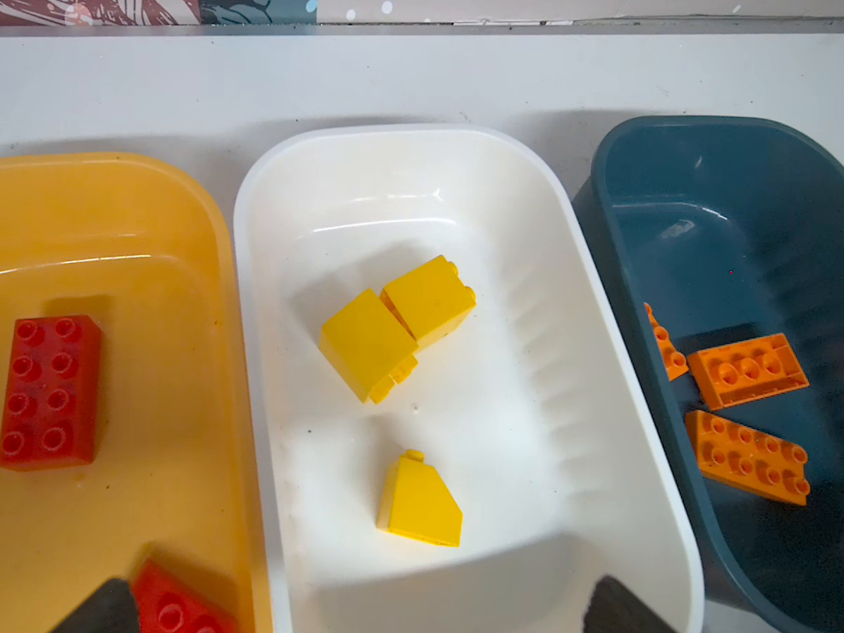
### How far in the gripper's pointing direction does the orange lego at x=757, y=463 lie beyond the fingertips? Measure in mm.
139 millimetres

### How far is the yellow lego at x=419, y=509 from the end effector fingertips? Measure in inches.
4.6 inches

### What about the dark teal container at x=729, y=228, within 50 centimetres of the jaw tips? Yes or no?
Yes

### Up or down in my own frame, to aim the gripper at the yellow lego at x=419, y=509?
Down

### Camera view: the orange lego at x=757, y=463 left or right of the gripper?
Right

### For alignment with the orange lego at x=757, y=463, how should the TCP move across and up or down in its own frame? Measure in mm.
220 millimetres to the right; 91 millimetres down

